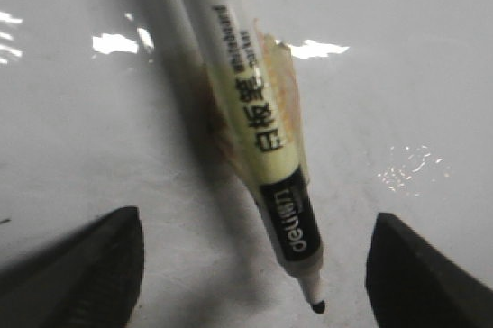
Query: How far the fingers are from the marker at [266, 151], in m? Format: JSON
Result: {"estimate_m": 0.025}
